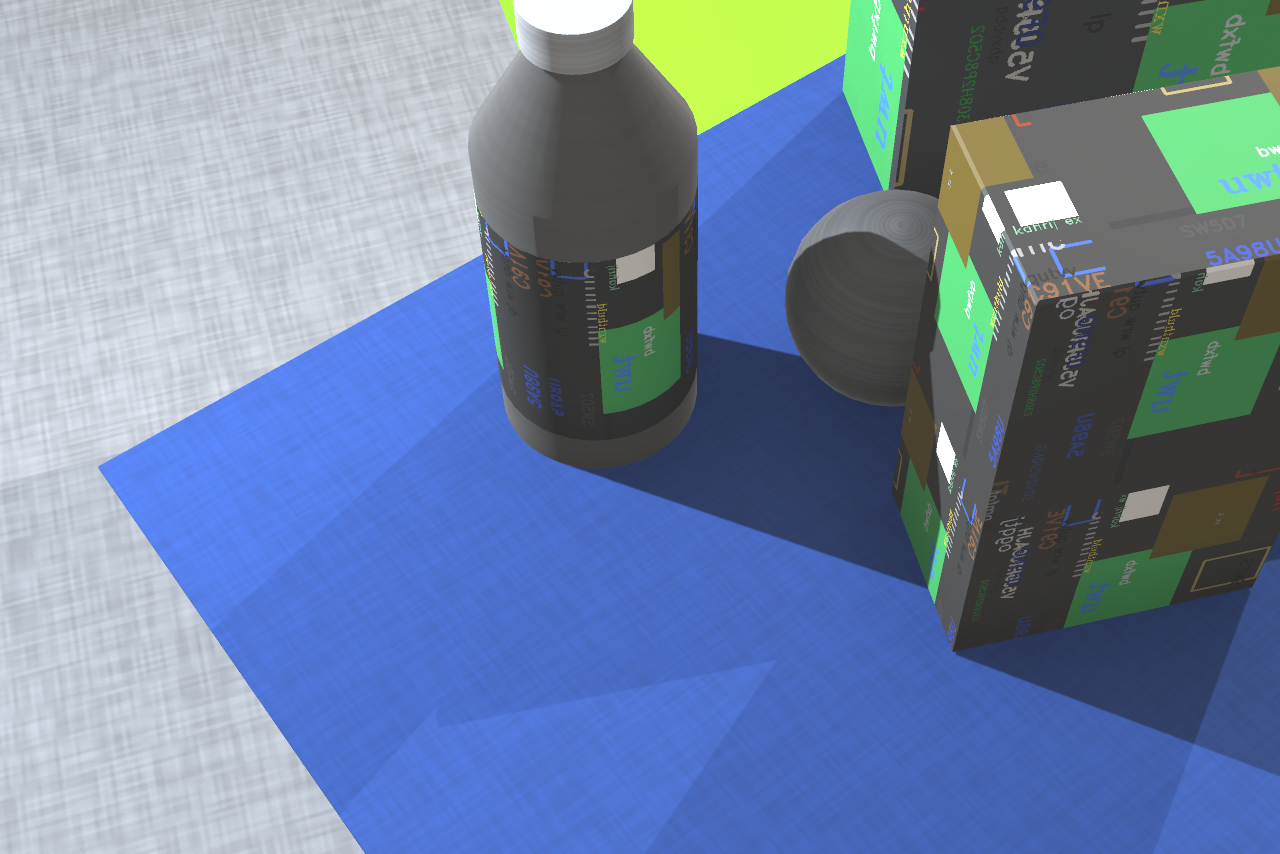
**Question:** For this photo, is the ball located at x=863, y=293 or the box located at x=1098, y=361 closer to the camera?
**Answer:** the box

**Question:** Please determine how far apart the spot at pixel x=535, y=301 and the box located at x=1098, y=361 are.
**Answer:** 0.16 m

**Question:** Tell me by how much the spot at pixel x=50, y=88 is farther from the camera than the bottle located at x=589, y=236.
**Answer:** 1.15 m

